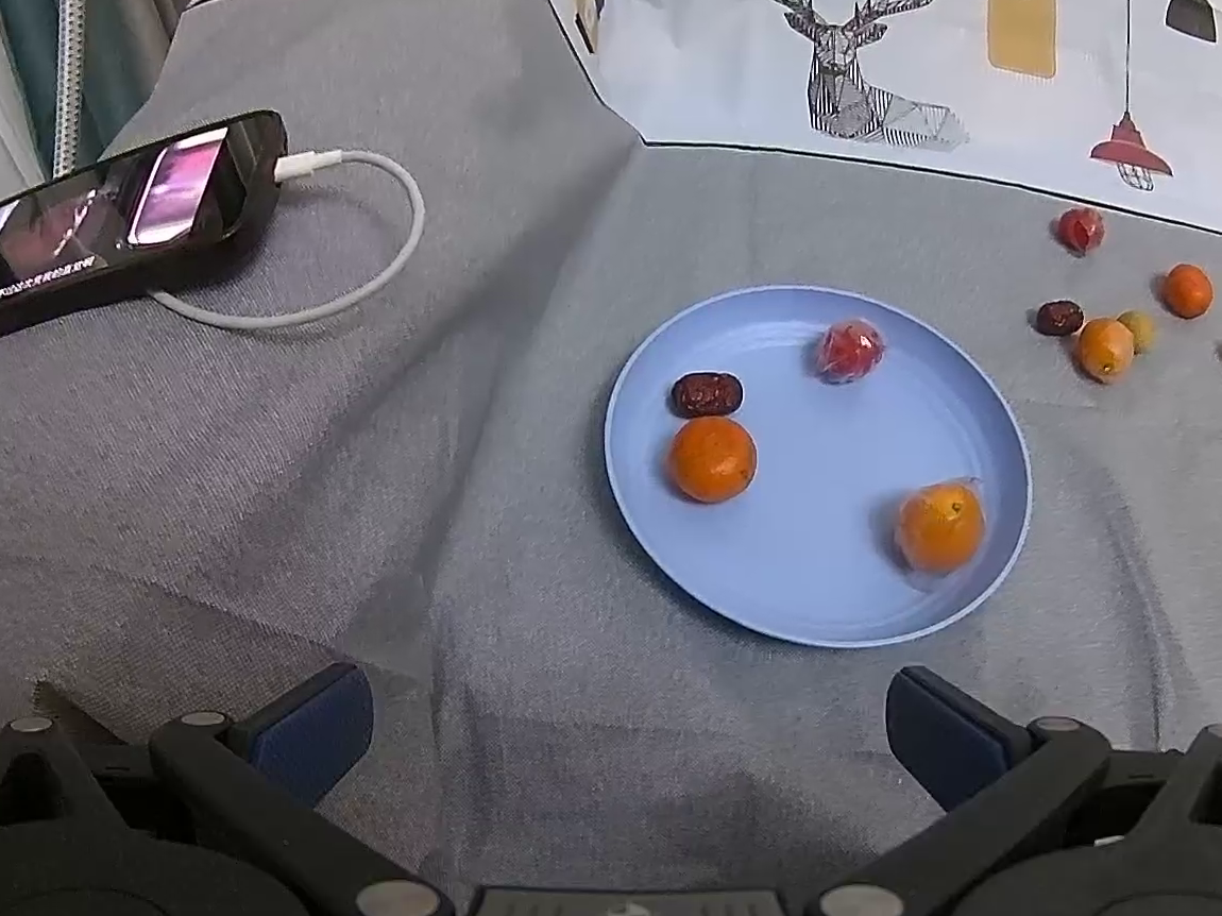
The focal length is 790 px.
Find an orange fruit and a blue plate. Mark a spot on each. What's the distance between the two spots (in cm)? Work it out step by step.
Orange fruit: at (712, 455), depth ~ 33.7 cm
Blue plate: at (795, 560), depth ~ 33.8 cm
Gap in the image plane ~ 5.8 cm
Depth gap = 33.8 - 33.7 = 0.1 cm
Distance = sqrt(gap in the image plane**2 + depth gap**2) = sqrt(5.8**2 + 0.1**2) = 5.8 cm
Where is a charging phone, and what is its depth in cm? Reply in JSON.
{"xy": [169, 215], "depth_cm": 21.1}
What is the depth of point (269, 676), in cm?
18.8
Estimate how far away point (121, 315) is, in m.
0.207
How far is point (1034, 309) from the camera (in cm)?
43.7
